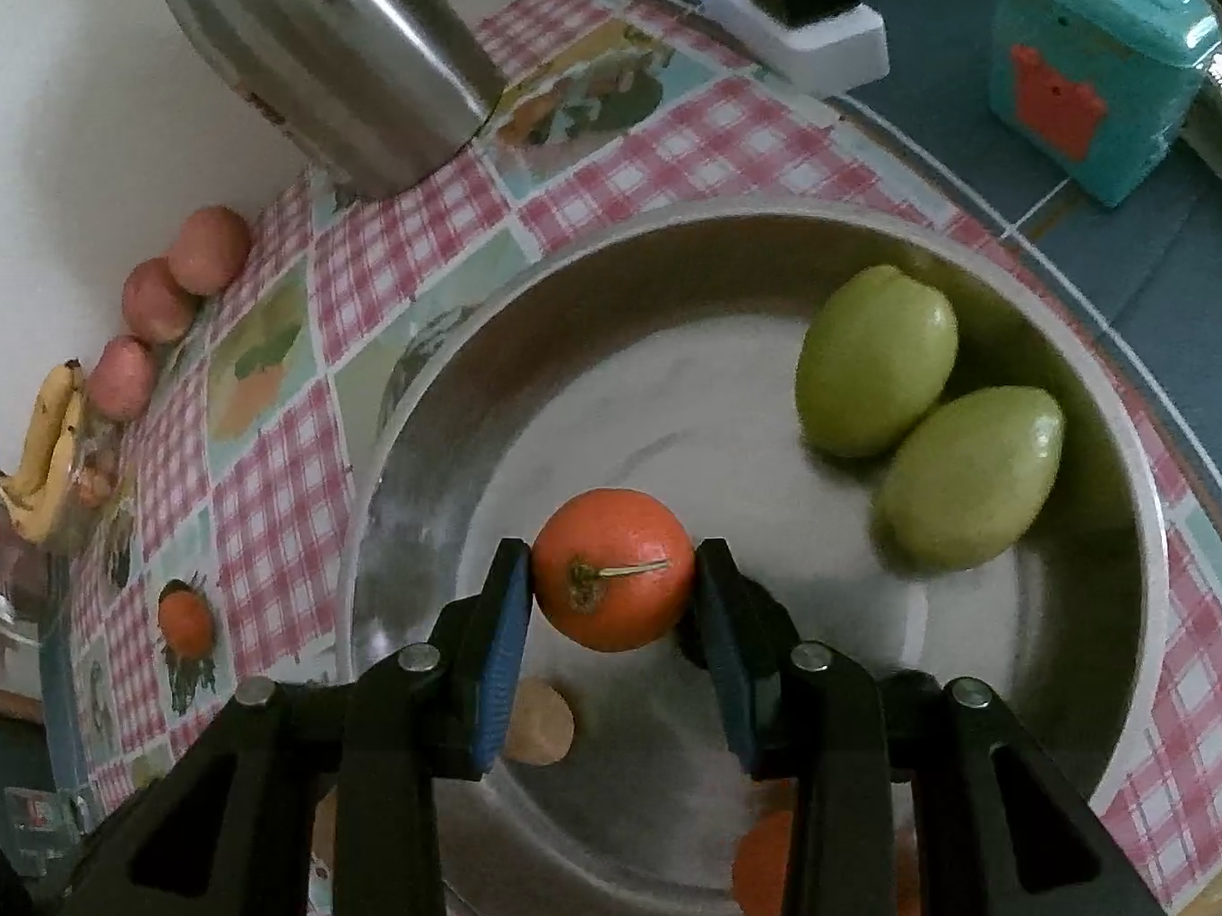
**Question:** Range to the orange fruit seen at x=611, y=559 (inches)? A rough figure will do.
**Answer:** about 4 in

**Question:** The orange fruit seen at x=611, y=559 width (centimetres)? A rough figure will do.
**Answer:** about 3 cm

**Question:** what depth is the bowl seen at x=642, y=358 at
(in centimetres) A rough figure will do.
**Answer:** about 18 cm

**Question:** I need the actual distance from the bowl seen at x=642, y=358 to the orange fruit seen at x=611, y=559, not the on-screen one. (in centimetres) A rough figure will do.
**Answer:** about 9 cm

